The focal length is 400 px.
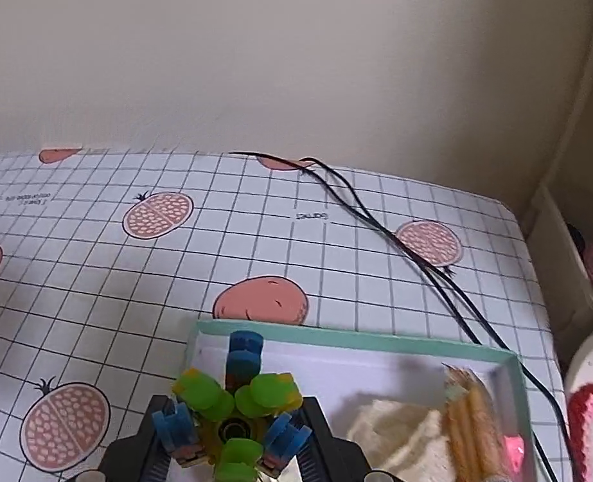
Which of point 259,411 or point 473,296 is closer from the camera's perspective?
point 259,411

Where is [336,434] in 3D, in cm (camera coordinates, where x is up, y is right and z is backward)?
(-11.6, 2.8, -22.1)

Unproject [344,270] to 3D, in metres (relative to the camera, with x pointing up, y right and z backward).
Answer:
(-0.023, 0.039, -0.325)

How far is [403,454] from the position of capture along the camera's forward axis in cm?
17.6

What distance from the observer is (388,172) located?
50.9 cm

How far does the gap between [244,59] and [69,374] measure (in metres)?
0.38

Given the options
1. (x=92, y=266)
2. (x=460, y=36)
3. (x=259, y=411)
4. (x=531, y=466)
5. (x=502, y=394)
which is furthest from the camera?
(x=460, y=36)

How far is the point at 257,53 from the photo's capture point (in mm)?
424

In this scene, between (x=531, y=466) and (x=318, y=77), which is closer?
(x=531, y=466)

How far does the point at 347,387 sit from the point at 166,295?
152 mm

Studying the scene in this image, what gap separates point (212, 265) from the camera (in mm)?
316

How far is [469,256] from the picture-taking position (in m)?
0.35

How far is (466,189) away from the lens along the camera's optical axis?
1.660 feet

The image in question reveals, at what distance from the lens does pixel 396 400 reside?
0.787ft

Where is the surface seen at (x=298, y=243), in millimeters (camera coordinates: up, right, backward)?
(-2, 2, -341)

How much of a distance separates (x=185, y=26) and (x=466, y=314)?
415 mm

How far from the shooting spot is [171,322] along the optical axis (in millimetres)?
273

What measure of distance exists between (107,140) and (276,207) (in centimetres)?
30.6

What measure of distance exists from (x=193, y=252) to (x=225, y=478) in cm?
26.8

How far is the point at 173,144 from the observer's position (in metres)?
0.51

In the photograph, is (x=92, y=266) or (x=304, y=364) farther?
(x=92, y=266)

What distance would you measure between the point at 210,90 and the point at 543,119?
1.373 feet

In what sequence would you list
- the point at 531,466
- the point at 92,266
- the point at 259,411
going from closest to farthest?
the point at 259,411
the point at 531,466
the point at 92,266
